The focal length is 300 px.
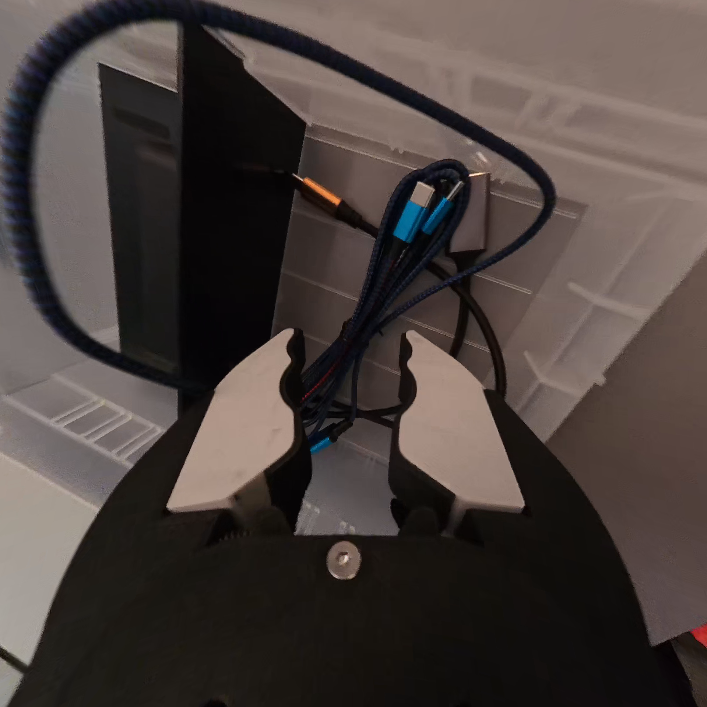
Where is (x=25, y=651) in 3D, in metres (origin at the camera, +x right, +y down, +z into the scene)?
(-1.703, 1.546, 1.541)

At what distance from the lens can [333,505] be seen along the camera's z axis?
18.3cm

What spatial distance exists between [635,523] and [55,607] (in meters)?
0.253

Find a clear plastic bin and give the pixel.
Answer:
(573, 153)

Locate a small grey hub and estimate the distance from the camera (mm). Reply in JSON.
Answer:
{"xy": [476, 214], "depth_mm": 128}

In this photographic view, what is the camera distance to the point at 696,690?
1.750ft

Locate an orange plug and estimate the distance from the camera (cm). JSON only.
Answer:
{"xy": [319, 193], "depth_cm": 14.5}

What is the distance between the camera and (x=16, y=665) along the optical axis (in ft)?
4.979

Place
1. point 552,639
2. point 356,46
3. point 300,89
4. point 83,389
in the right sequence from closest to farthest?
point 552,639, point 356,46, point 300,89, point 83,389

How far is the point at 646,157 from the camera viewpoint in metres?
0.080

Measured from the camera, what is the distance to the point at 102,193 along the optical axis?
0.195m

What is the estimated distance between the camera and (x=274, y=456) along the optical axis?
2.81 inches

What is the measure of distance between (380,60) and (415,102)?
0.021 m

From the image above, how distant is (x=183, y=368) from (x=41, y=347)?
0.663 ft

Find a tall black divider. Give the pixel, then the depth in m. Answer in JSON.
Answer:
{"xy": [229, 229], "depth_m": 0.121}

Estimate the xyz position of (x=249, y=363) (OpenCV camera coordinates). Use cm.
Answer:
(-3.6, 0.4, 10.4)

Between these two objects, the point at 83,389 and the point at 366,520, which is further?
the point at 83,389

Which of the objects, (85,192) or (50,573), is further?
(50,573)

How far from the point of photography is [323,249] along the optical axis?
0.542ft

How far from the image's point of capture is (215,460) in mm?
71

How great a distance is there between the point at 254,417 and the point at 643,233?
12.6cm
